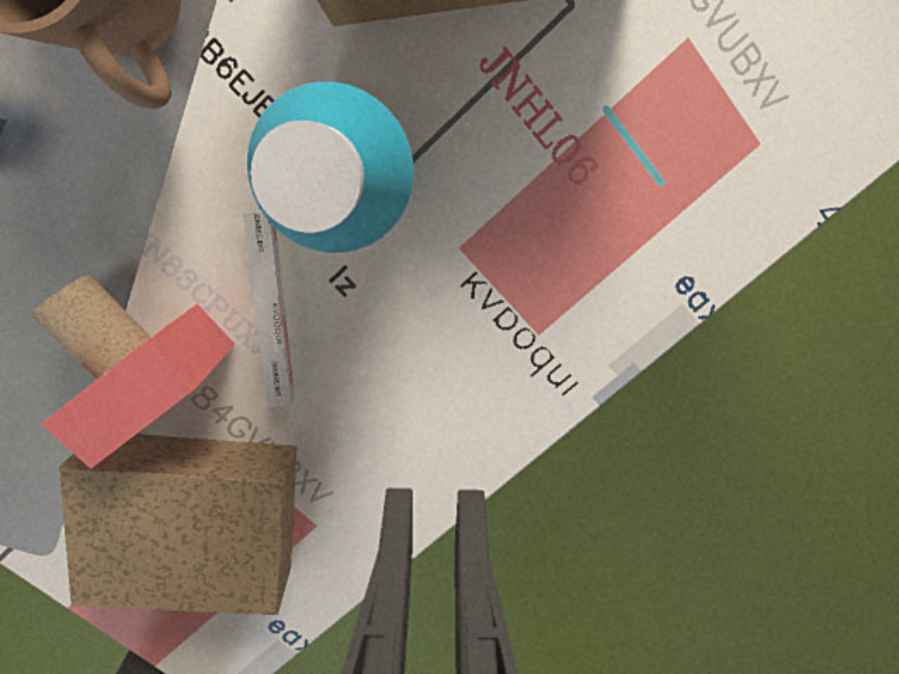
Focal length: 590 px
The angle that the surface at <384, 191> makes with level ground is 65°.
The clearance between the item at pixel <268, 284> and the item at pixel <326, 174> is 2.6cm.
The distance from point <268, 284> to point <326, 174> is 19.3cm.
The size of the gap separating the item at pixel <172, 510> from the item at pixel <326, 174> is 15.5cm.
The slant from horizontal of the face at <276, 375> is 0°.
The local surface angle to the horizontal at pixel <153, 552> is 0°.
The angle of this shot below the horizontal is 72°.
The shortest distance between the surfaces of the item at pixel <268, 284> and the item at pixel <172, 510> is 3.2cm.
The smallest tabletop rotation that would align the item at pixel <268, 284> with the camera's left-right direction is 89°.
